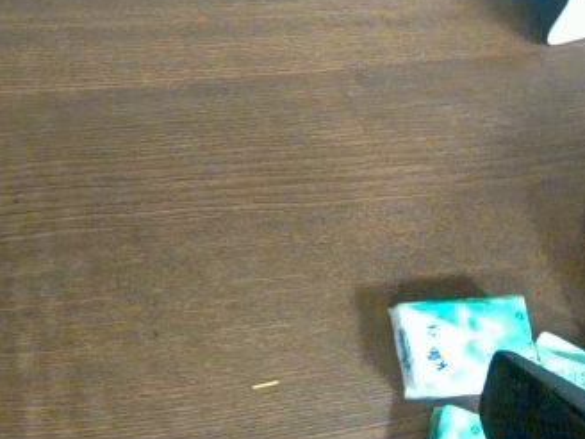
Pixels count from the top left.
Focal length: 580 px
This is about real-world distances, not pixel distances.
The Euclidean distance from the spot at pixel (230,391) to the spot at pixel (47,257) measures 0.143 m.
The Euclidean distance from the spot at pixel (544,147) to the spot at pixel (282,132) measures 0.192 m.
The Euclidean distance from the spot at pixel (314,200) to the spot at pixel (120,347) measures 0.161 m.
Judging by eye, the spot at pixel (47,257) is 0.357 m from the camera.
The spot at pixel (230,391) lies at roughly 0.353 m from the camera.
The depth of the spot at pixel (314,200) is 0.405 m.
